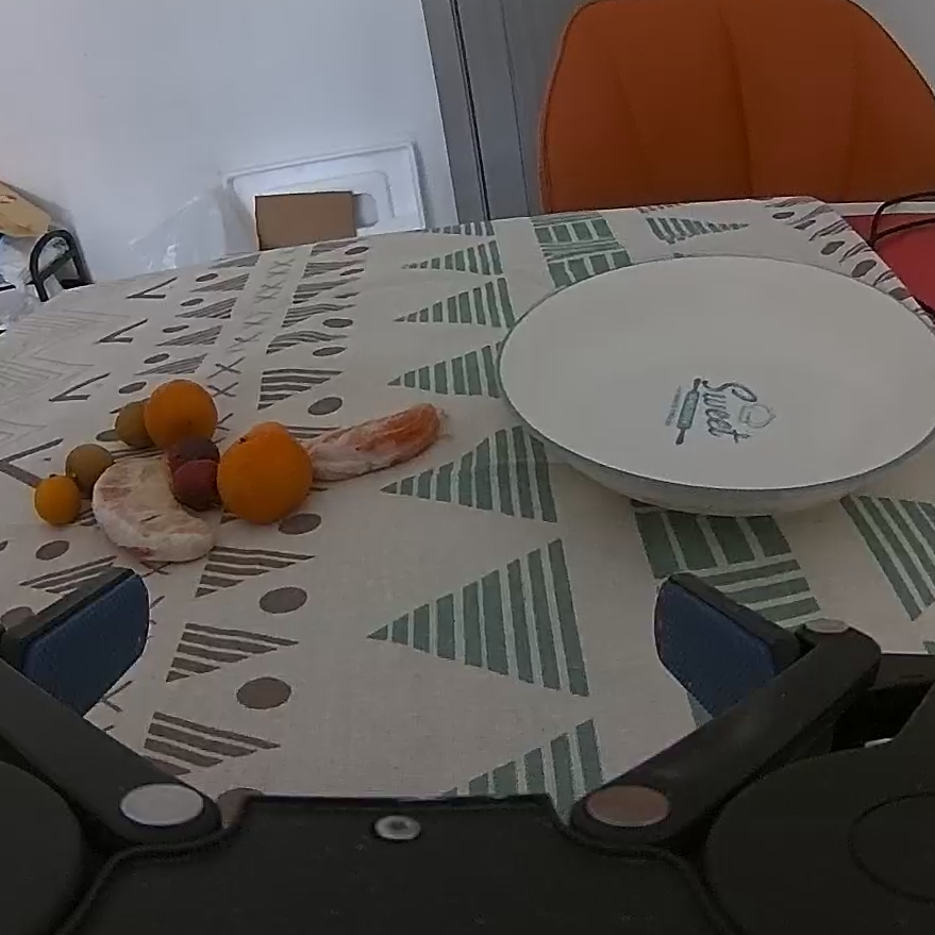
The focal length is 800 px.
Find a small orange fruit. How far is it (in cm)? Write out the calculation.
Pixel: (265, 473)
Edge pixels: (224, 507), (302, 448)
Span in the image = √((302 - 224)² + (507 - 448)²) = 98 px
Real span ≈ 4.3 cm
Distance = focal length × real span / span in the image = 800 × 4.3 / 98 = 35.1 cm
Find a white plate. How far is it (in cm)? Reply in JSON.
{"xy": [702, 382], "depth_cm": 36.9}
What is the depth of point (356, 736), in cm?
23.8
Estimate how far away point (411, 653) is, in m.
0.266
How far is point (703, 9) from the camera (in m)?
0.787
